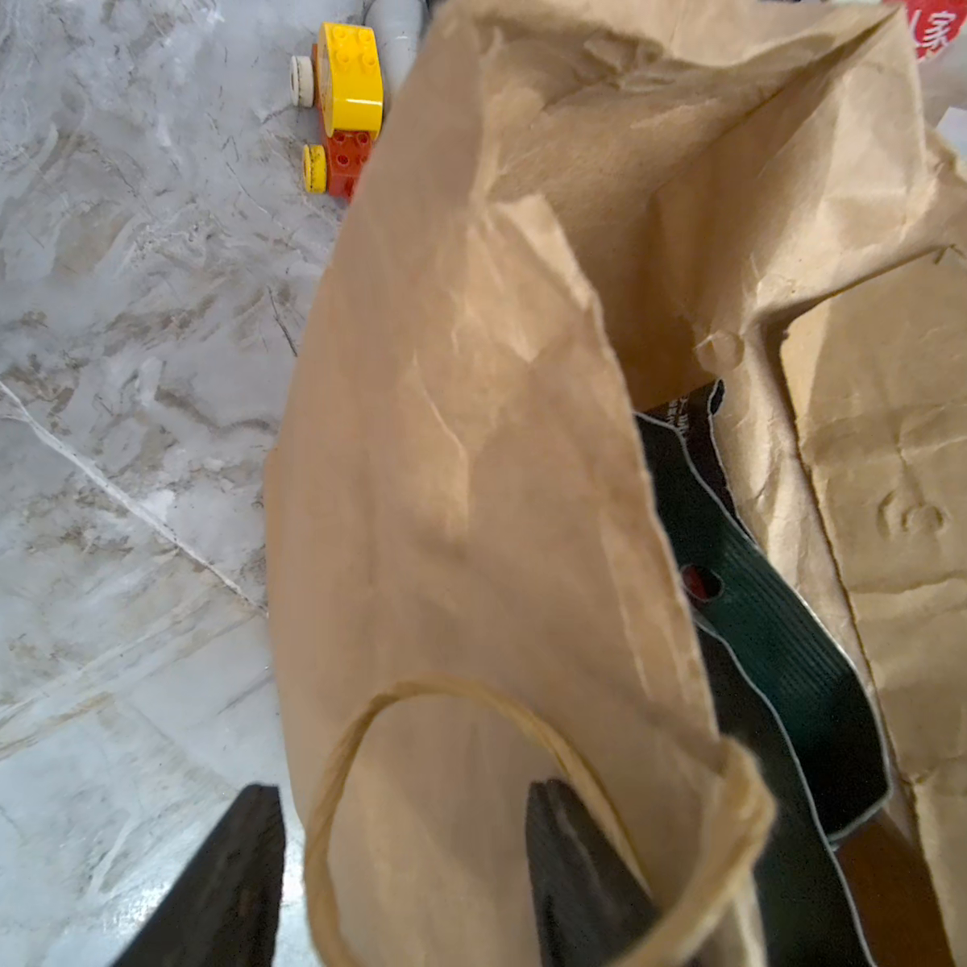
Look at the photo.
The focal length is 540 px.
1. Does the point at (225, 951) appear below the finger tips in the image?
Yes.
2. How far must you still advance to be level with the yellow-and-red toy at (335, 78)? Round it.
33 cm.
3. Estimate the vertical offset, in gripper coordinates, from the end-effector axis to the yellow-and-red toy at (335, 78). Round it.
Up by 15 cm.
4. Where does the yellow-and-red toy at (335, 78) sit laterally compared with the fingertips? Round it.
Left by 4 cm.
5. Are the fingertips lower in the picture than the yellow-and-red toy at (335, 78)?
Yes.
